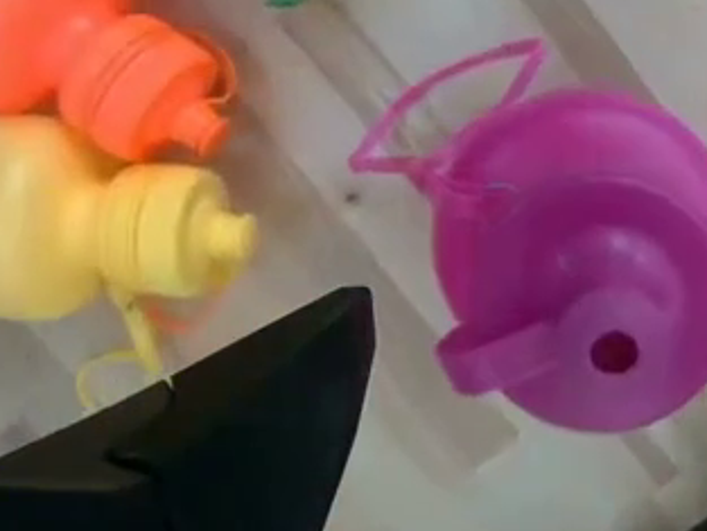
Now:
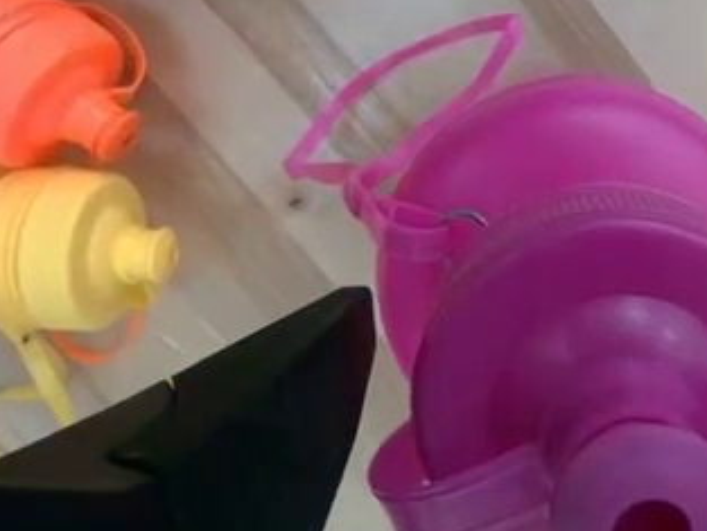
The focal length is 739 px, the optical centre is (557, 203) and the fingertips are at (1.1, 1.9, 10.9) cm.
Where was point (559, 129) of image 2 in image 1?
[573, 127]
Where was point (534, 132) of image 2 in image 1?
[553, 128]
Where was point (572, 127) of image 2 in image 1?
[583, 126]
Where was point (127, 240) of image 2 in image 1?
[219, 224]
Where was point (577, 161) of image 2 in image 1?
[587, 151]
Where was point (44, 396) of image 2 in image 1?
[140, 357]
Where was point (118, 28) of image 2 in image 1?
[215, 50]
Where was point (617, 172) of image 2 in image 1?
[617, 159]
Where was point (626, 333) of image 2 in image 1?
[611, 254]
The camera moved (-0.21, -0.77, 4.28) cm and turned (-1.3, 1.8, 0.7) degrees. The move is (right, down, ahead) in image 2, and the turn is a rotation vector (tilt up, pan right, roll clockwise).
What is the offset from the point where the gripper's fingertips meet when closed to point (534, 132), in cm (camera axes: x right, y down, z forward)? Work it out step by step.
Match in image 1: (553, 128)
Lens distortion: small, but the point shifts too little to triangulate reliably
Depth ≈ 12.3 cm
Right of the camera = (x − centre x) × depth / focal length = (534 − 557) × 12.3 / 739 = -0.4 cm
Down from the camera = (y − centre y) × depth / focal length = (132 − 203) × 12.3 / 739 = -1.2 cm
Offset = (right, down, depth) − fingertips = (-0.4, -1.2, 12.3) − (1.1, 1.9, 10.9) = (-1.5, -3.1, 1.4) cm
Would closing now pinch that exact spot? no
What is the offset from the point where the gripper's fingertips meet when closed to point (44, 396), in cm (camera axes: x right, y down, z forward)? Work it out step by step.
Match in image 1: (140, 357)
Lens distortion: small
With the camera's turn undone = (140, 357) rotated by (1.3, -1.8, -0.7) degrees = (113, 348)
Parallax in x = 113 − 44 = 69 px
Pixels from centre = 113 − 557 = -444 px
Depth = (focal length × move right − pixels from centre × move ahead) / parallax = (739 × (-0.21) − (-444) × 4.28) / 69 = (-155.19 − (-1900.32)) / 69 = 1745.13 / 69 = 25.3 cm
Right of the camera ≈ -17.8 cm
Down from the camera ≈ 6.7 cm
Offset = (right, down, depth) − fingertips = (-17.8, 6.7, 25.3) − (1.1, 1.9, 10.9) = (-18.9, 4.8, 14.4) cm
Would closing now pinch that exact spot? no
